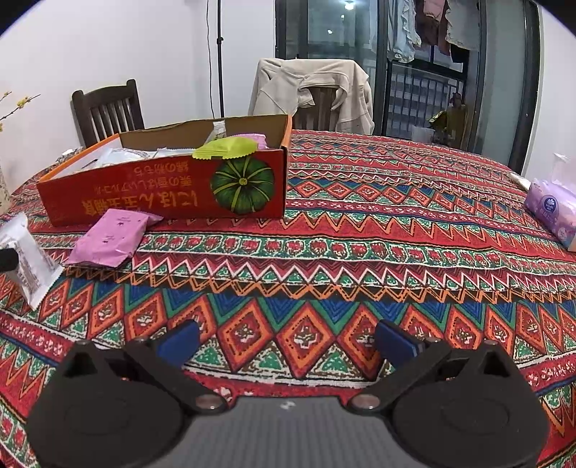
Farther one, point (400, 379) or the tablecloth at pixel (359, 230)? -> the tablecloth at pixel (359, 230)
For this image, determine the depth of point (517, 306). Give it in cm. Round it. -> about 16cm
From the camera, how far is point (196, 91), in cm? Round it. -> about 154cm
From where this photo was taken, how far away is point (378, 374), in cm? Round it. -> about 13cm
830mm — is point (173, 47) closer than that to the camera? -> no
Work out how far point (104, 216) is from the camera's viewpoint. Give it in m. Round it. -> about 0.22m
